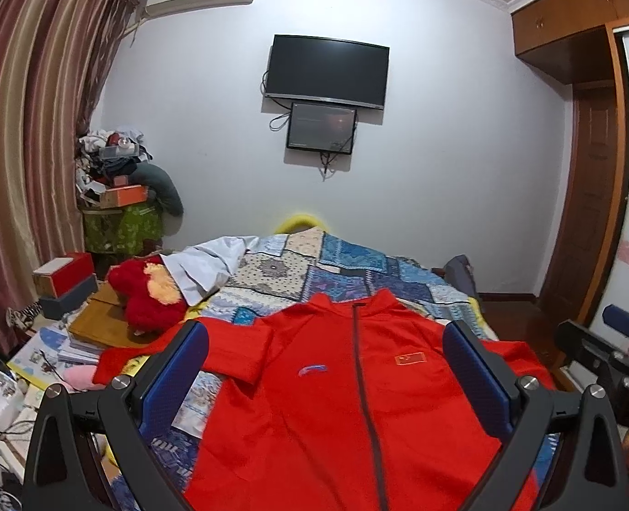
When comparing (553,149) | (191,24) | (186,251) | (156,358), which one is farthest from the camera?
(553,149)

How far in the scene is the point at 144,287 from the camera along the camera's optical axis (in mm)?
647

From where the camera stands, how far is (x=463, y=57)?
1419 mm

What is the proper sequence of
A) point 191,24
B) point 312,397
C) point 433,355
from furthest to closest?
point 191,24, point 433,355, point 312,397

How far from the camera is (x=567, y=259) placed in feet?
5.300

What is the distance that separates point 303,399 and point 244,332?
0.214m

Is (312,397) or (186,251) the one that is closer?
(312,397)

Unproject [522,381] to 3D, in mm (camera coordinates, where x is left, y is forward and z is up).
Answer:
(-64, 64, -41)

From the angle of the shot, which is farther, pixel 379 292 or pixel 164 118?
pixel 164 118

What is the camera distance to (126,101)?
1517 mm

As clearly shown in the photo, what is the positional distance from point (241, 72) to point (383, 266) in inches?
59.26

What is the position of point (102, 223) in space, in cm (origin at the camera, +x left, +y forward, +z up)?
(129.2, 134.2, 17.8)

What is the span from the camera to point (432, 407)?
35.7 cm

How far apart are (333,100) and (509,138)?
1355mm

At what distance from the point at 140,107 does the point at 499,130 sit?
8.680 ft

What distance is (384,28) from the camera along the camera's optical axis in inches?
54.20

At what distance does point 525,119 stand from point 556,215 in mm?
891

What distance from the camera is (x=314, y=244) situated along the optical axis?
1.076 meters

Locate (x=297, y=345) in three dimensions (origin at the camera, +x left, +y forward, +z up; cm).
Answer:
(4.0, 63.0, -20.9)

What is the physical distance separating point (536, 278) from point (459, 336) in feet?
9.042

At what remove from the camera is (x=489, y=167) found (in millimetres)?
1687

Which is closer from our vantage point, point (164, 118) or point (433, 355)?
point (433, 355)

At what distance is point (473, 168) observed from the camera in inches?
66.76
